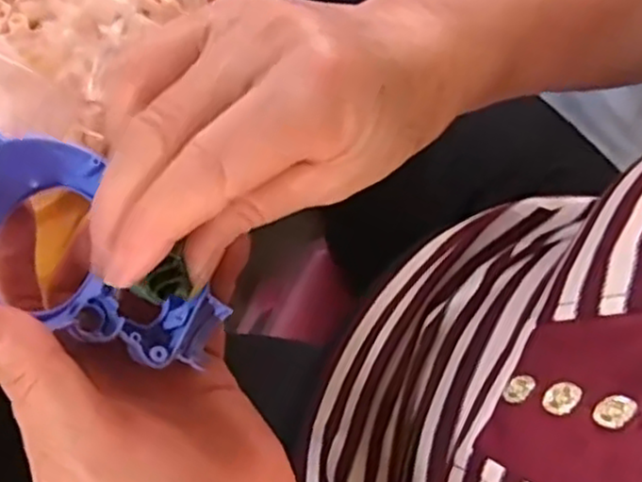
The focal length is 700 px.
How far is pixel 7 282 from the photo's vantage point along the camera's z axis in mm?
215

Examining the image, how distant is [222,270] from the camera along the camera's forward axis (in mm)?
241

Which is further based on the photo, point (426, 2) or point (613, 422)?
point (426, 2)

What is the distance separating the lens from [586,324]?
235 mm

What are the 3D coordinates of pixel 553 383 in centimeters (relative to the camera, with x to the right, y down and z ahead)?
(7.2, 4.5, 23.1)

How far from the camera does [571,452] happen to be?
0.682 feet

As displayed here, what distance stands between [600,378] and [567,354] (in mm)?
16

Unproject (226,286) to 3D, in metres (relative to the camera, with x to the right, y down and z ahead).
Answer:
(-0.033, 0.016, 0.241)

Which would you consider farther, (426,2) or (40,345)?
(426,2)

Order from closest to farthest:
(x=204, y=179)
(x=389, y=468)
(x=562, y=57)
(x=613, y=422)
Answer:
(x=204, y=179) → (x=613, y=422) → (x=562, y=57) → (x=389, y=468)

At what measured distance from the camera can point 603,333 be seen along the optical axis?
0.228 metres

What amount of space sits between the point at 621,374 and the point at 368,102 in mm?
109

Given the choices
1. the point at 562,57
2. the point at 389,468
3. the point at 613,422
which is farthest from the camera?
the point at 389,468

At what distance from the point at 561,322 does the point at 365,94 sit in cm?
10.8

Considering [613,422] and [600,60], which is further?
[600,60]

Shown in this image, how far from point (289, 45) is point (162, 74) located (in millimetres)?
36

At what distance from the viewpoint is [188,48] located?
0.641ft

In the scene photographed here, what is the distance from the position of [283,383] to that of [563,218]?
214 mm

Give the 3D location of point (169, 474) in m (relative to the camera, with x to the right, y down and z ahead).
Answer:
(-0.040, 0.062, 0.182)

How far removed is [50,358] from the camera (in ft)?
0.599

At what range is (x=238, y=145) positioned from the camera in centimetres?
18.1

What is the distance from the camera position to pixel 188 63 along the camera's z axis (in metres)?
0.193

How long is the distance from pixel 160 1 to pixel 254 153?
12.0 cm
